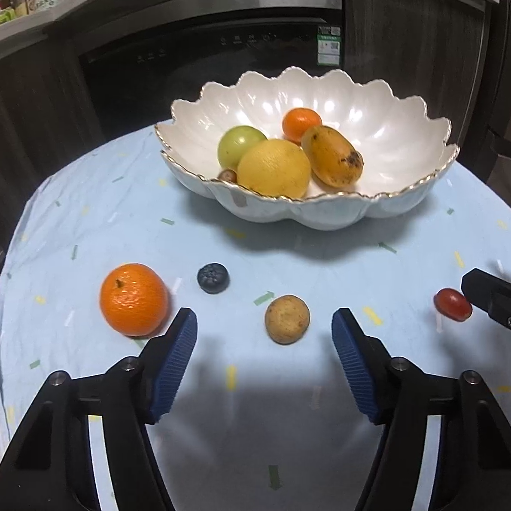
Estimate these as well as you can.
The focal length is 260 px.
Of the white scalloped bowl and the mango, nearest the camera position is the white scalloped bowl.
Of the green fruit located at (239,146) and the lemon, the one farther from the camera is the green fruit.
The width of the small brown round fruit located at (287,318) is 1.1 in.
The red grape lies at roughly 5.5 in from the camera.
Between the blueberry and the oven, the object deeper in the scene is the oven.
